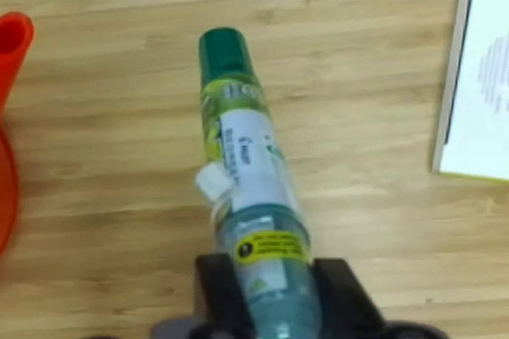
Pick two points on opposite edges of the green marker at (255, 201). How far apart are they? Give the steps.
Physical span ≈ 2.0 cm
Endpoints: (210, 216), (292, 190)
Span in the image = sqrt((292 - 210)^2 + (216 - 190)^2) = 86 px
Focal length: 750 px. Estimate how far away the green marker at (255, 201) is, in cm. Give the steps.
Distance from the camera = focal length * physical span / span in the image = 750 * 2.0 / 86 = 17.4 cm
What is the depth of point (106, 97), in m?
0.344
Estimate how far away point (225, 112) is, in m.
0.202
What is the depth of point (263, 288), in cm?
15.6
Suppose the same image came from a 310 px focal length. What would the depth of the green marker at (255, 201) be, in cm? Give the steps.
Distance from the camera = focal length * physical span / span in the image = 310 * 2.0 / 86 = 7.2 cm
